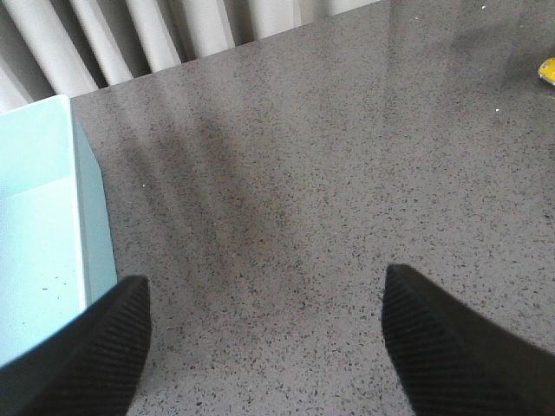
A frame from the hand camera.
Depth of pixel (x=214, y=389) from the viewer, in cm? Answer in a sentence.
I'd say 32.2cm.
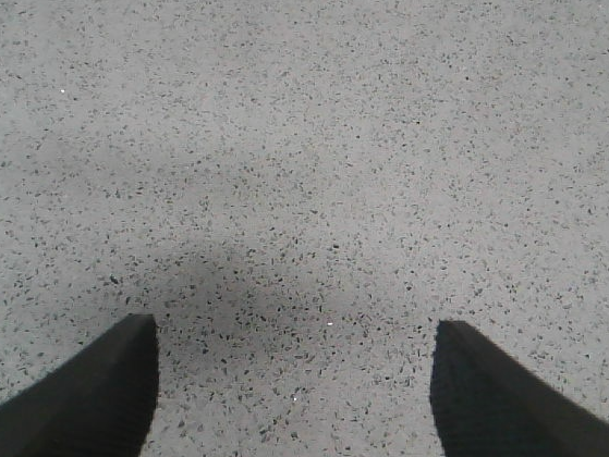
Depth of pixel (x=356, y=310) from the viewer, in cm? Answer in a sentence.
I'd say 28.1cm.
